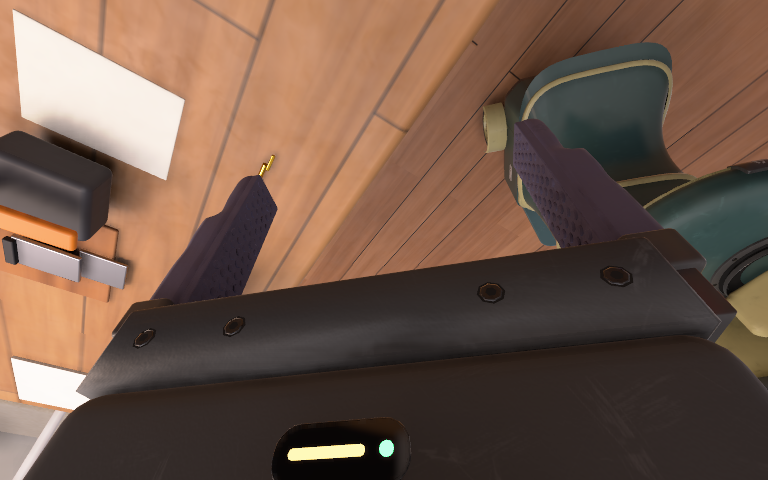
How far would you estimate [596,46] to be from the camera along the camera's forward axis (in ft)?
3.165

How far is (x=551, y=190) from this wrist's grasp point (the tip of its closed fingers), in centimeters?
7.0

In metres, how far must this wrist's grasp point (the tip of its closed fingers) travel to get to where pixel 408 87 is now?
0.211

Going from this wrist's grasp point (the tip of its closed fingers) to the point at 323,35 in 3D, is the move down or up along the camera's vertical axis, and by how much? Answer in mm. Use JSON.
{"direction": "up", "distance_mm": 150}

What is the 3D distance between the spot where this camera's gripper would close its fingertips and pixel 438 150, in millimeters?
1088

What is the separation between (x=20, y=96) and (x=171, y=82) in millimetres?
156

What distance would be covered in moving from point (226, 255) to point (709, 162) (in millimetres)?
1662

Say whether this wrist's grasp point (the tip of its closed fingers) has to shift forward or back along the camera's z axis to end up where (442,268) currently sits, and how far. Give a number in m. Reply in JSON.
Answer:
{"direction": "back", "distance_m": 0.083}

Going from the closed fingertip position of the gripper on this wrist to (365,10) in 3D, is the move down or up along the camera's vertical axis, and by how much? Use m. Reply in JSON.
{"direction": "up", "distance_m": 0.163}

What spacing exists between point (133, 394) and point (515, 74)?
1181 millimetres

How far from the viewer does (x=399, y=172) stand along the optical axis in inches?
48.85

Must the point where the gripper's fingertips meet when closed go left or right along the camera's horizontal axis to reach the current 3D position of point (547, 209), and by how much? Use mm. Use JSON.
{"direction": "right", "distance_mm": 55}

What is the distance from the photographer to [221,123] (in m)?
0.349

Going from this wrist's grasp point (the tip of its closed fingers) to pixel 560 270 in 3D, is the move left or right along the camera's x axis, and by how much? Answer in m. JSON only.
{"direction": "right", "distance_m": 0.031}

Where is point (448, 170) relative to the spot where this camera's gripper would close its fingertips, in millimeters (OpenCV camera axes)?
(238, -225, 1084)

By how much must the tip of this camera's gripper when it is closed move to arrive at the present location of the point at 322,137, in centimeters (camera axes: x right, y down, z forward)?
(-6.6, -7.8, 20.8)

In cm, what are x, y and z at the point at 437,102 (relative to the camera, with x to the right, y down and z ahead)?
(17.2, -44.2, 107.3)

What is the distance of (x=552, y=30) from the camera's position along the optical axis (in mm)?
940

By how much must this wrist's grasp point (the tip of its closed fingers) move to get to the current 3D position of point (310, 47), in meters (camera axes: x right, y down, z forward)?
(-0.067, -0.143, 0.152)

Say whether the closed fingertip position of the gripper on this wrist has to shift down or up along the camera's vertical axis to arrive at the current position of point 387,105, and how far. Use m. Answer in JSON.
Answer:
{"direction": "up", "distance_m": 0.103}
